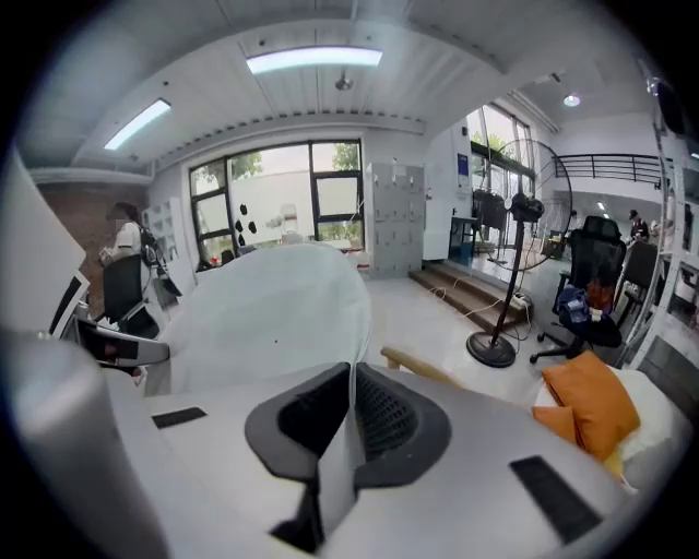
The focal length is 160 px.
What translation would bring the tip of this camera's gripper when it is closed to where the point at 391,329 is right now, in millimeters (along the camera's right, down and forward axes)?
(364, 438, 1503)

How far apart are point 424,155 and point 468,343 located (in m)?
3.602

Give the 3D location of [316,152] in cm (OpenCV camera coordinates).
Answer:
(-80.1, -258.0, 280.4)

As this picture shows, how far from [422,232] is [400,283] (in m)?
1.073

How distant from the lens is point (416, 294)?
2358 millimetres

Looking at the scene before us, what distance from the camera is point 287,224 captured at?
8.993ft

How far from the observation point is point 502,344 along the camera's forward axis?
1.122 meters

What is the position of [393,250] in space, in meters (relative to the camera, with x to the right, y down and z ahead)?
(0.687, -0.542, 2.949)

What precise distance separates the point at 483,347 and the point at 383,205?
2454mm

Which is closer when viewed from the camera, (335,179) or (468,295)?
(468,295)

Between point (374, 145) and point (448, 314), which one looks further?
point (374, 145)

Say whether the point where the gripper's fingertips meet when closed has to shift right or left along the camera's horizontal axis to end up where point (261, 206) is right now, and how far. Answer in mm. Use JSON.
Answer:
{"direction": "left", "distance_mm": 1938}

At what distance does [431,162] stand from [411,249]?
204.2cm

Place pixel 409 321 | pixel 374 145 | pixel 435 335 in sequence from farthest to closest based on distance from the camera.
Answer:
pixel 374 145 → pixel 409 321 → pixel 435 335

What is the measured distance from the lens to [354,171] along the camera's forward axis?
307.3cm

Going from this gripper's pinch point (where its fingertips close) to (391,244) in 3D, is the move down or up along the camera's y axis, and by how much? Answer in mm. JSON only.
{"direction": "up", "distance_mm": 706}

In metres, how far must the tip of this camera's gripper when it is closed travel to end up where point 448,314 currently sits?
2.016

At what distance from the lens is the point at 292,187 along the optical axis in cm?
298.0

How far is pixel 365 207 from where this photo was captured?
3204 mm

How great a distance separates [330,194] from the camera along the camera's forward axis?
3181 mm

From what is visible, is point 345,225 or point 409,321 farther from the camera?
point 345,225

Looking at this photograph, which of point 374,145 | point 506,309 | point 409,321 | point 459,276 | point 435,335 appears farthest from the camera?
point 374,145

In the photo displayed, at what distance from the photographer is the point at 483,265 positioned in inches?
102.40

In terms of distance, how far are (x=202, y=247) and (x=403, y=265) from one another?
4.468m

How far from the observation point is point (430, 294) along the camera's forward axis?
2.333m

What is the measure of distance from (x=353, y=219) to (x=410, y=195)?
1283mm

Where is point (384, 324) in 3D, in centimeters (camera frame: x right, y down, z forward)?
(30.4, 46.7, 169.1)
